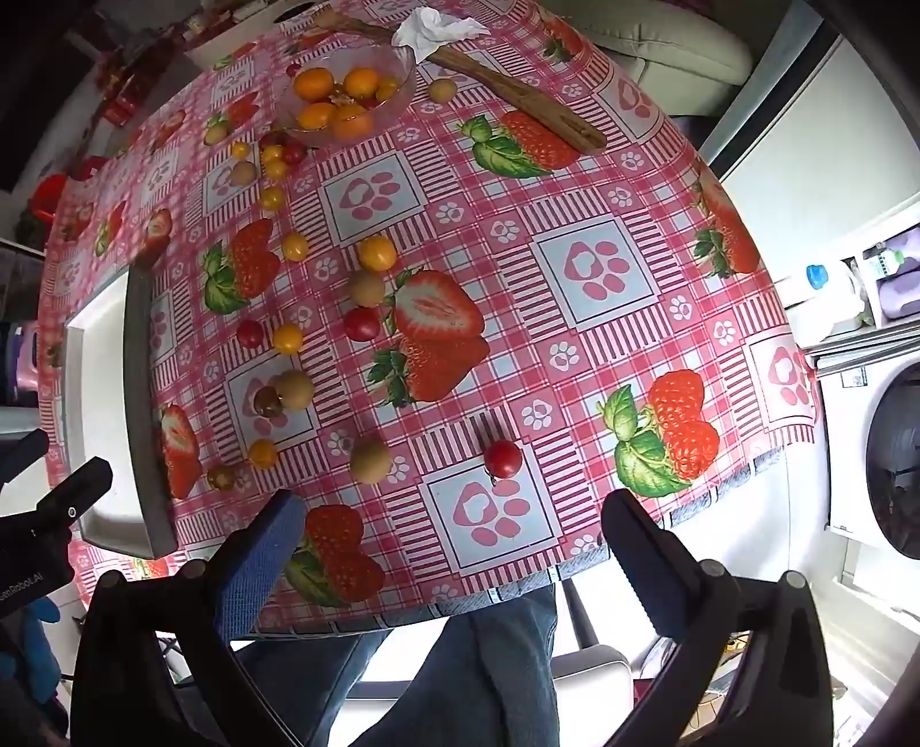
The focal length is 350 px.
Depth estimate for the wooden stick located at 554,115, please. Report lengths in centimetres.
21.5 cm
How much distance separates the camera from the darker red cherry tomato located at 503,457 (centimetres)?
20.1 cm
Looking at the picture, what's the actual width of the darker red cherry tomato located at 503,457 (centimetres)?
2.2 cm
